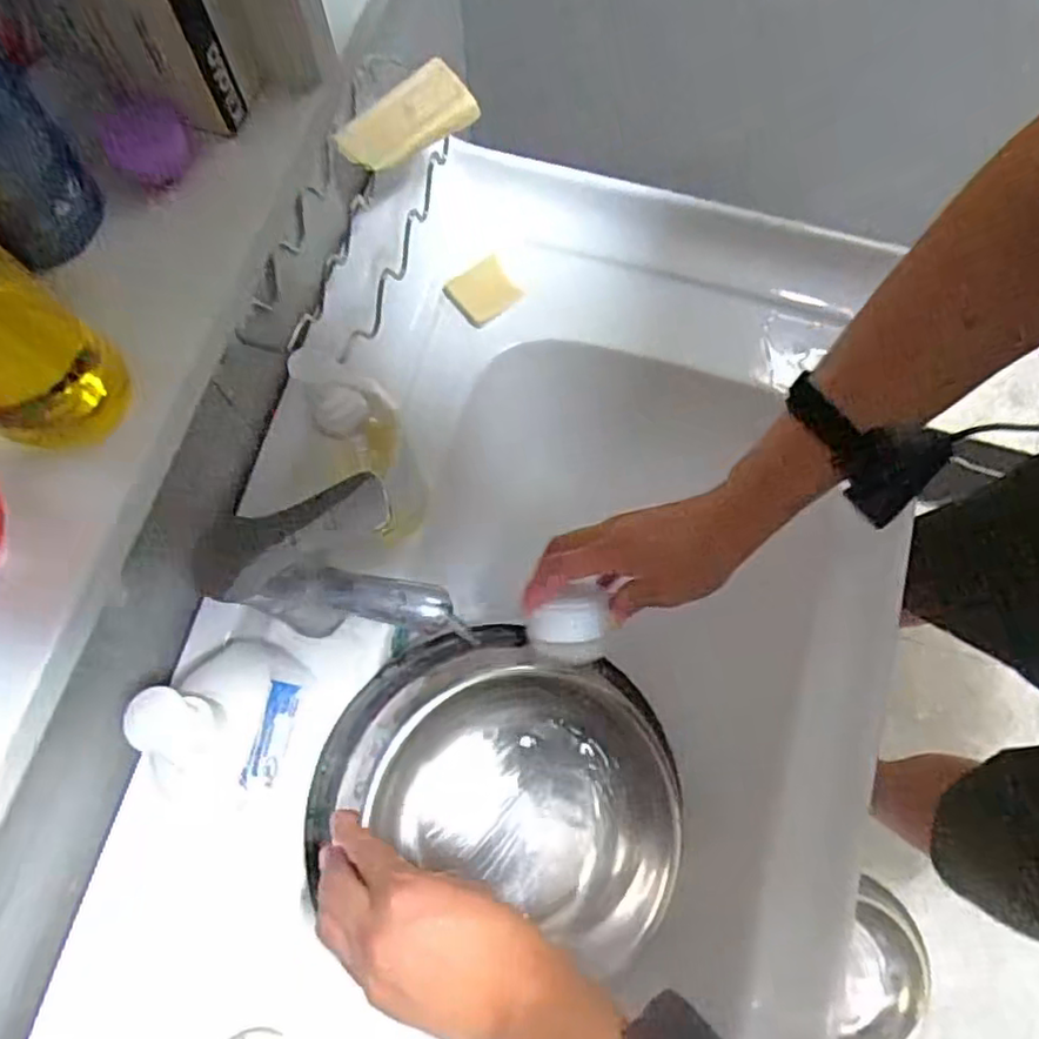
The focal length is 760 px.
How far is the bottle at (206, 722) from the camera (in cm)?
45.6
